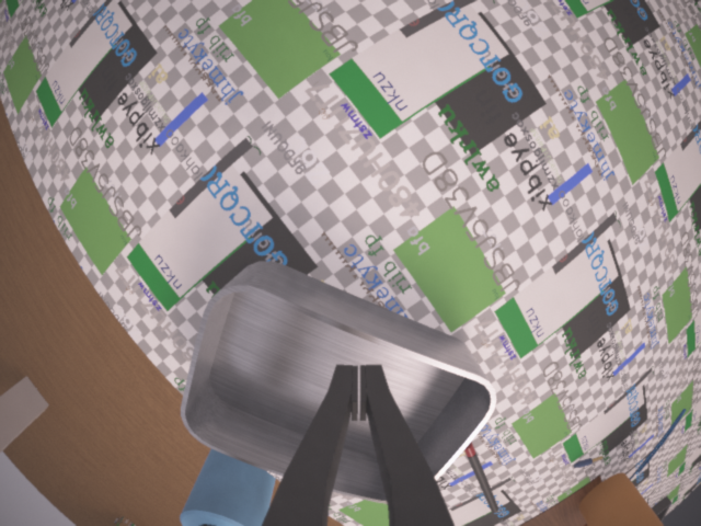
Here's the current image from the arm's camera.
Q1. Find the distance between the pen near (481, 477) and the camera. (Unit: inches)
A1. 9.1in

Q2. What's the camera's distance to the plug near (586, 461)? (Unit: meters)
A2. 0.238m

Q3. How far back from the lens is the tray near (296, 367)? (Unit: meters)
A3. 0.207m

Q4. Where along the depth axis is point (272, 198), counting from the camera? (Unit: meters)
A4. 0.184m

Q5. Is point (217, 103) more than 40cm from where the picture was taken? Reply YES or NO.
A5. NO

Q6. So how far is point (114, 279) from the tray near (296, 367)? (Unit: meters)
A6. 0.146m

